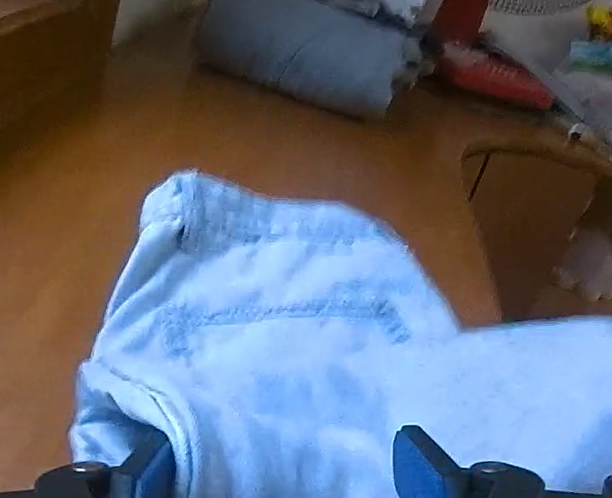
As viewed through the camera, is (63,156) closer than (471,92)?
Yes

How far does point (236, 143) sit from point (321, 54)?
7.69 inches

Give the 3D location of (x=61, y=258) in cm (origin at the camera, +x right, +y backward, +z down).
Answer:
(-14.1, -34.1, 0.4)

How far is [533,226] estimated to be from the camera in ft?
3.34

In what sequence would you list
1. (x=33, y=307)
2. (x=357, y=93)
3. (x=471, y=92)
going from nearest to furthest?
(x=33, y=307)
(x=357, y=93)
(x=471, y=92)

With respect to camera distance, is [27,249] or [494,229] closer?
[27,249]

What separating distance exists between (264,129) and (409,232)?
0.628 ft

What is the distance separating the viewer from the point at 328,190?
1.685ft

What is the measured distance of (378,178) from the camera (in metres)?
0.57

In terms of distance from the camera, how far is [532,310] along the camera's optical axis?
1.19m

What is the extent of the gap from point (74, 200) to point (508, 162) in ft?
2.29

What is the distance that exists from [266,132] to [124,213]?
0.22m

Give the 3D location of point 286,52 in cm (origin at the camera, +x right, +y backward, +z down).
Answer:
(-2.2, -68.1, -22.3)

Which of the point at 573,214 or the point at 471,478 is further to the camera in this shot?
the point at 573,214

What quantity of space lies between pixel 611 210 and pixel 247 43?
2.932 ft

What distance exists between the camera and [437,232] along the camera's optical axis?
50.3cm

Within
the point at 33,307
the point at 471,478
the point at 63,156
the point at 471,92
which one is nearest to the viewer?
the point at 471,478

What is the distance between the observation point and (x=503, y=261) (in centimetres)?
105.2

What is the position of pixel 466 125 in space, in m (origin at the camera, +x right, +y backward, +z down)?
(0.223, -0.836, -0.173)

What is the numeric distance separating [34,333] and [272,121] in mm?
388

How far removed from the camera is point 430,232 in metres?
0.50

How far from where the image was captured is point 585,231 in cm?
121.4

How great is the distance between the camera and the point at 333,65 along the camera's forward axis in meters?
0.67
